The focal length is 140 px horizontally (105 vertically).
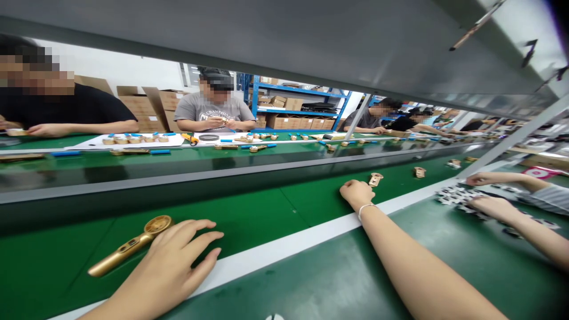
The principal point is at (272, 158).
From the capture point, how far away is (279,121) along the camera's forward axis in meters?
2.533

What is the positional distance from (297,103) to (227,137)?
2.119 meters

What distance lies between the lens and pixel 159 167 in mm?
606

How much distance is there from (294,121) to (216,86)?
6.426ft

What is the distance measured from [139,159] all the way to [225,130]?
59.8 centimetres

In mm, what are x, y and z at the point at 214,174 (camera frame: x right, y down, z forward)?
(-205, 74, 488)

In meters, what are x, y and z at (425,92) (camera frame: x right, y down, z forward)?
(1.400, -0.801, 1.249)

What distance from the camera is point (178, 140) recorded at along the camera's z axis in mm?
772

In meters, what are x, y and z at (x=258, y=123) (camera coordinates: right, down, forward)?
(-0.262, -0.872, 2.600)

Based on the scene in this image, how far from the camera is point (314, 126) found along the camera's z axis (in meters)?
3.019

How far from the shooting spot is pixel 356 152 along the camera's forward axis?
1.817m

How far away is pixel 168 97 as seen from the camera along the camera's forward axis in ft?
5.651

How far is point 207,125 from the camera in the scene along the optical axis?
2.868 feet

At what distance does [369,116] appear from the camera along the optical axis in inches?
66.77

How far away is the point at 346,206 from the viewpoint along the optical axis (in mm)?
410
